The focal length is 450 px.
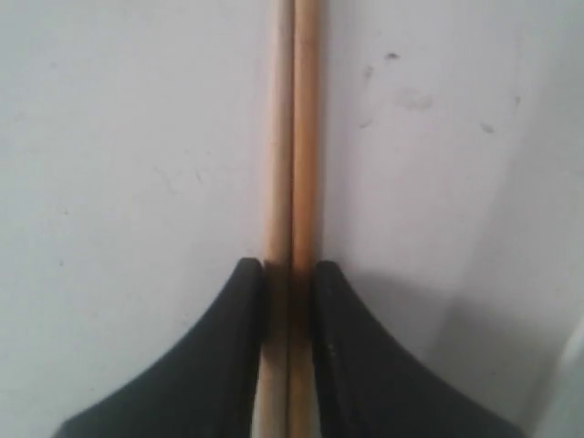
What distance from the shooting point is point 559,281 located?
121 millimetres

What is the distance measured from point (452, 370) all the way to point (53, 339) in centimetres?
11.0

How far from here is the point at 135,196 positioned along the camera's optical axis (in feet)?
0.408

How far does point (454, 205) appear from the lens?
4.78 inches

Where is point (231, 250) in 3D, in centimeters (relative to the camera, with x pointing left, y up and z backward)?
(1.7, -1.4, -12.4)

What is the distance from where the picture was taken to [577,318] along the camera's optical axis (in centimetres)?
12.0

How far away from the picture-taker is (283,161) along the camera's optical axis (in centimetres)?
12.1

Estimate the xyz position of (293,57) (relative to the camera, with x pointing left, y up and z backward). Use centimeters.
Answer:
(-0.1, 3.8, -12.1)

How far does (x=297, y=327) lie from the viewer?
0.120 meters

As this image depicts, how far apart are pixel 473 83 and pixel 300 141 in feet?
0.158

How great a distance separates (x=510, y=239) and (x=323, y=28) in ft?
0.247

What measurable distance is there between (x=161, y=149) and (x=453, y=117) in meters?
0.079

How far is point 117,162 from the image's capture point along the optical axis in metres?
0.125

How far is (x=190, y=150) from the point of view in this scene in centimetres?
12.4

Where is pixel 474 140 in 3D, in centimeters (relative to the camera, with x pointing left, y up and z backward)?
(-4.9, 1.6, -12.0)

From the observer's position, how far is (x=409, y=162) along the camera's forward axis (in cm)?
12.1

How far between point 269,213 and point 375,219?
0.029m

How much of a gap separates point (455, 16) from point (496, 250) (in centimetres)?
6.3
